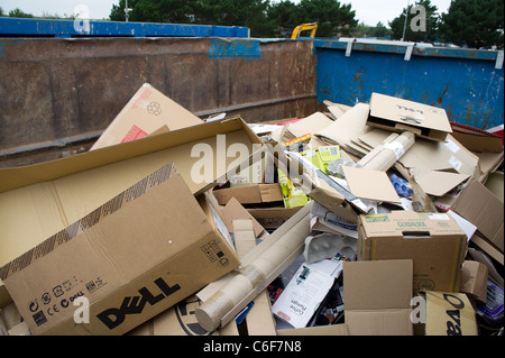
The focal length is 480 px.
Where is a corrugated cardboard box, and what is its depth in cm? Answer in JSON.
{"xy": [145, 118], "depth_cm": 215.0}
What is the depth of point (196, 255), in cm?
152.8
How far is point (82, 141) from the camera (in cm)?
274.5
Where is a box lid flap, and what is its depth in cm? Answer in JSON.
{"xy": [409, 112], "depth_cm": 257.8}
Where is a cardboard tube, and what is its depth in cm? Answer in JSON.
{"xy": [253, 275], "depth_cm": 165.7}
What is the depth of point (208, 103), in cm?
332.1
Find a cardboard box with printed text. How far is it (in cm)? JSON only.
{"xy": [416, 246], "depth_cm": 160.0}
